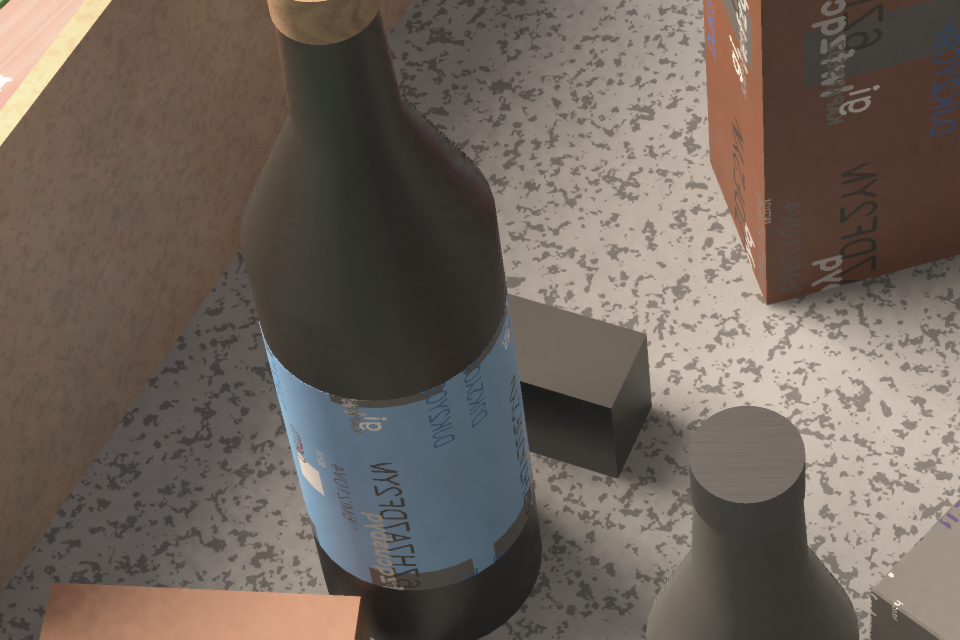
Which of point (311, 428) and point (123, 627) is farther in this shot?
point (123, 627)

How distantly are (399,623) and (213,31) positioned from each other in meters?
0.215

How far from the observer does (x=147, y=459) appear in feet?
3.512

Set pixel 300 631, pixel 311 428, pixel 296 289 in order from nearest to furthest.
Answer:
pixel 296 289
pixel 311 428
pixel 300 631

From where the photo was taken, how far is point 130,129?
3.321 ft

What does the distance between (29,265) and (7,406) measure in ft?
0.169

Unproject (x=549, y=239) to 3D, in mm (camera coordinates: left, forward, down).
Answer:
(-26, 1112, -30)

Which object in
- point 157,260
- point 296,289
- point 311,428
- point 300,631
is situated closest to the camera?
point 296,289

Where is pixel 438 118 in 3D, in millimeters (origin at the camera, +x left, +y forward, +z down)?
(16, 1151, -77)

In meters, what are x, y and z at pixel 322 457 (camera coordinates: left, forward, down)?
(0.049, 0.932, 0.043)

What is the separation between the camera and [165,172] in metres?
1.046

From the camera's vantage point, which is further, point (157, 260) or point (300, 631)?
point (157, 260)

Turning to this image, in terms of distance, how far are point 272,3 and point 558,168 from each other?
0.347 meters

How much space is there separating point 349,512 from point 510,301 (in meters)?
0.124

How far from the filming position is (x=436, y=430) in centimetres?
91.2

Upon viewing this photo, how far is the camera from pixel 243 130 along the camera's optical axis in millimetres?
1090

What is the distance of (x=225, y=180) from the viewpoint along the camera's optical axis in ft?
3.580

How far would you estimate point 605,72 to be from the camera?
1.157 m

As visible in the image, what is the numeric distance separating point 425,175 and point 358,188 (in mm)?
22

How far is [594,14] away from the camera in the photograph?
117.5 cm

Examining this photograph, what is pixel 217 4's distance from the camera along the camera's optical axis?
1.038 m

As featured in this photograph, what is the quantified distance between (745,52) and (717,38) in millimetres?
45
